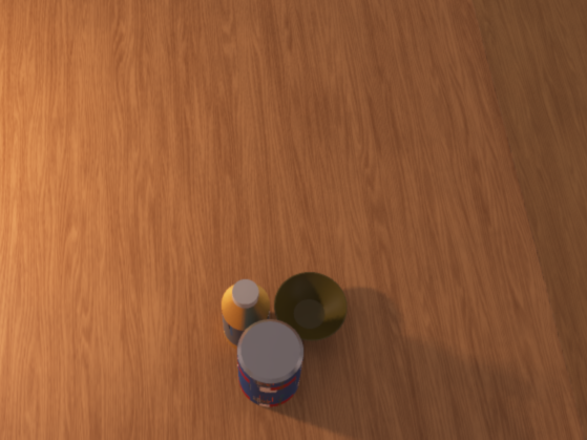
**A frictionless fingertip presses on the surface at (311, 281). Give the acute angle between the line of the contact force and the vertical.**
51°

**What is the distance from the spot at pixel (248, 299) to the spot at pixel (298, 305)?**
14.8cm

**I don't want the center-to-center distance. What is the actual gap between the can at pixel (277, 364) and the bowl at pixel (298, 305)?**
1.4cm

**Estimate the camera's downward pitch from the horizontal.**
64°

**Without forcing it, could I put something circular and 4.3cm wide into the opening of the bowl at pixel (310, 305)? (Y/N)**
Y

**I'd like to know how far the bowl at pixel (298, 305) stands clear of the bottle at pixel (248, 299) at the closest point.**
0.9cm

